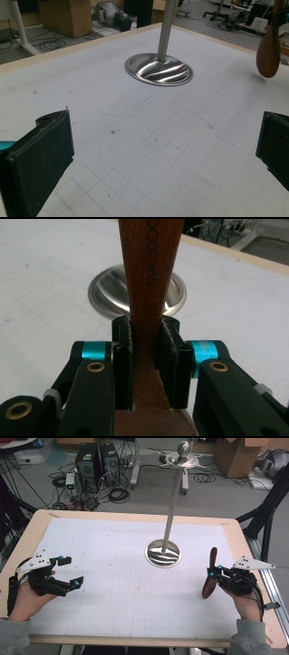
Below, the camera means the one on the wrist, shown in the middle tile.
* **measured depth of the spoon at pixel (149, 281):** 3 inches
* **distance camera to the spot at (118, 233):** 18 inches
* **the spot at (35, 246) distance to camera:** 16 inches
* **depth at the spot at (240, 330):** 11 inches
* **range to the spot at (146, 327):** 4 inches
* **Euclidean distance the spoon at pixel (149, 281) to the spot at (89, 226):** 19 inches
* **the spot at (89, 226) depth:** 19 inches
